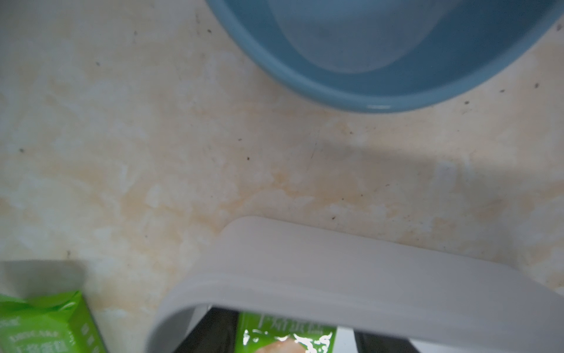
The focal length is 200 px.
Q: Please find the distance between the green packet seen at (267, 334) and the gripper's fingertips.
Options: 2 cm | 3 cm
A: 2 cm
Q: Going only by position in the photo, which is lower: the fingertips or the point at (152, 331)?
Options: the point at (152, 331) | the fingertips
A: the point at (152, 331)
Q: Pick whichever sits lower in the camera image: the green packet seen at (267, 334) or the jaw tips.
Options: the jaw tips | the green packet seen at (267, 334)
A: the green packet seen at (267, 334)
